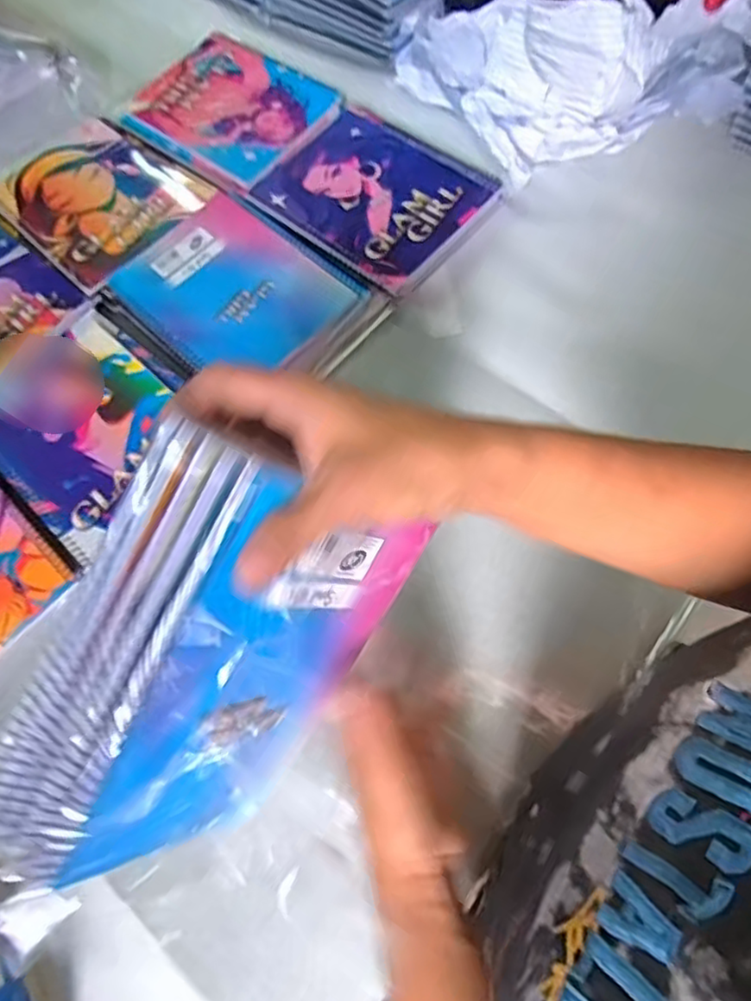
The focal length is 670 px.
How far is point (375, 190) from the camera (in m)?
0.643
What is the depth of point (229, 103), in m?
0.710
